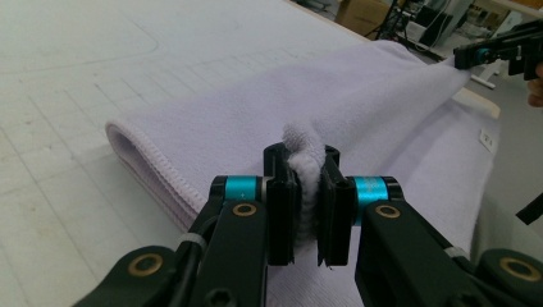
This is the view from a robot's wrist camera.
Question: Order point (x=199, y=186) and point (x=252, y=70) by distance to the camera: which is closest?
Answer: point (x=199, y=186)

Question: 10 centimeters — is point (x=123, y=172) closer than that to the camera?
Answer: no

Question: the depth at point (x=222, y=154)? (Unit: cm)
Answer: 16.9

